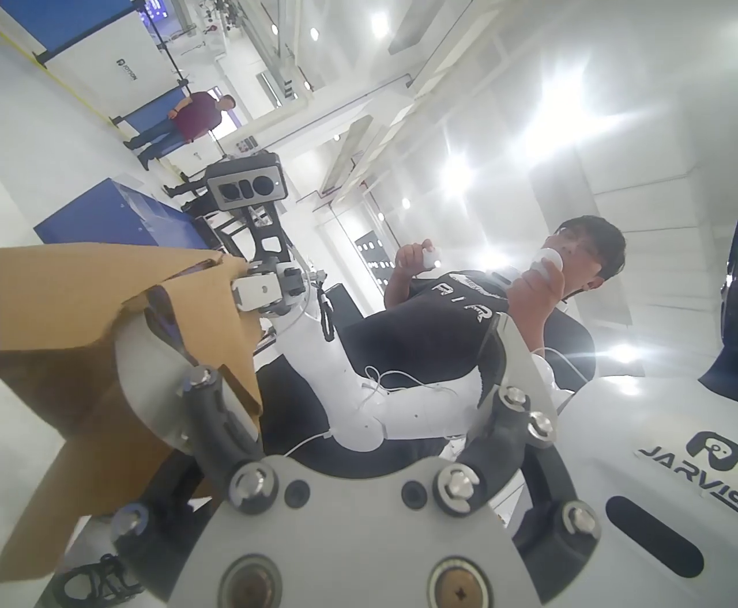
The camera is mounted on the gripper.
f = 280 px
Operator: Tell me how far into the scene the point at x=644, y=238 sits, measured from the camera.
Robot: 3.95 m
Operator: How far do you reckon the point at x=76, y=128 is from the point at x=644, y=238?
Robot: 7.26 m
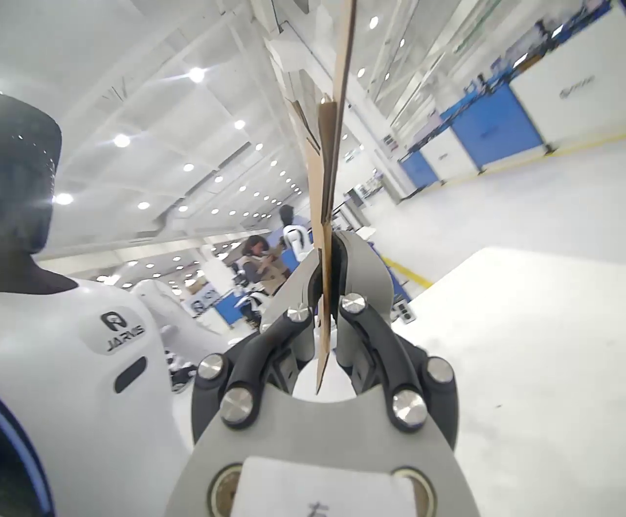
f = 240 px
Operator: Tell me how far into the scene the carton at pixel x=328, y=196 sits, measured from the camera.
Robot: 0.10 m
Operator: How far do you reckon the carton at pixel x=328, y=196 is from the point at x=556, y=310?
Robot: 0.63 m
